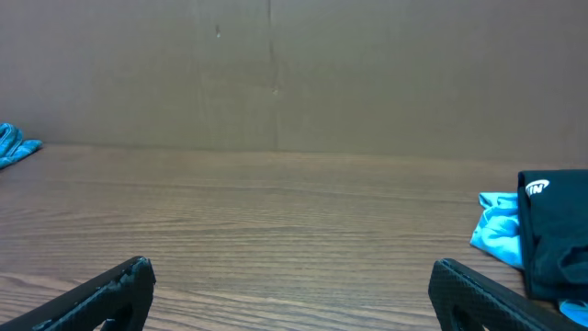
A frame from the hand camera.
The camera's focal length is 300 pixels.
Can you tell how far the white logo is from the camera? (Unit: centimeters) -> 35.1 cm
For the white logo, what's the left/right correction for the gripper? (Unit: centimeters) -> right: 29.0 cm
